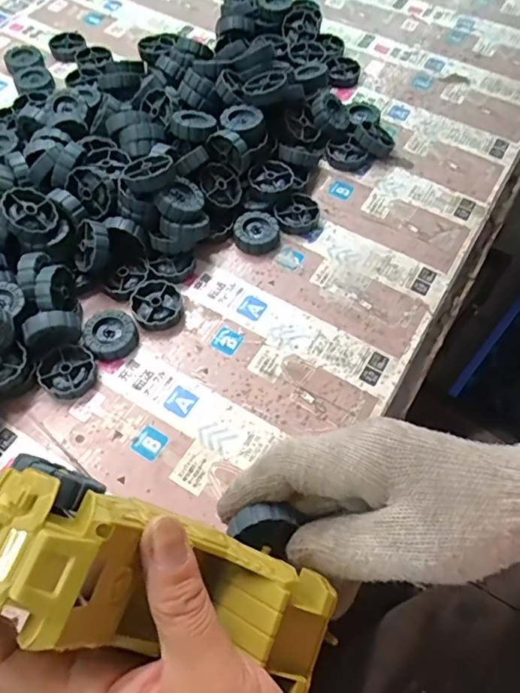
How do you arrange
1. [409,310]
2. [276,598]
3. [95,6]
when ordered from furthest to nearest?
1. [95,6]
2. [409,310]
3. [276,598]

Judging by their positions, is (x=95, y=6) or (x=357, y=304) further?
(x=95, y=6)

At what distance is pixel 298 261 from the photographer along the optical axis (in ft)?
1.403

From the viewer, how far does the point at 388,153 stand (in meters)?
0.473

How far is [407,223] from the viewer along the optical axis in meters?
0.445

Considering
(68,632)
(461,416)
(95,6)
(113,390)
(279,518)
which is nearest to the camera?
(68,632)

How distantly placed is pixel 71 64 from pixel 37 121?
132mm

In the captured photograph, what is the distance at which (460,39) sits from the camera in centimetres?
56.3

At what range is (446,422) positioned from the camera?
495mm

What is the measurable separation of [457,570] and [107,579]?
5.81 inches

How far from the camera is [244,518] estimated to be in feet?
0.849

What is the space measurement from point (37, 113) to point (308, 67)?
0.267 m

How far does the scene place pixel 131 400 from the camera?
0.363 m

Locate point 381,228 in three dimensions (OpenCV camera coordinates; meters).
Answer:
(0.107, -0.104, 0.445)

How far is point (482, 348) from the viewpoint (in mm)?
1056

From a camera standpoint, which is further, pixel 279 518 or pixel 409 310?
pixel 409 310

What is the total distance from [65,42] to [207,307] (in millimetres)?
381

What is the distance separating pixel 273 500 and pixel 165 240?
9.07 inches

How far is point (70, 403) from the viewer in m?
0.360

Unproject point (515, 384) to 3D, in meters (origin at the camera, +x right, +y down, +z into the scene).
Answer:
(0.510, 0.076, 1.013)

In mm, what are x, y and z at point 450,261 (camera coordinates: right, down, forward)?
(161, -72, 428)

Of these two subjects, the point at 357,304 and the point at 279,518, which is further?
the point at 357,304

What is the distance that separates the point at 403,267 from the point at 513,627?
0.884 feet
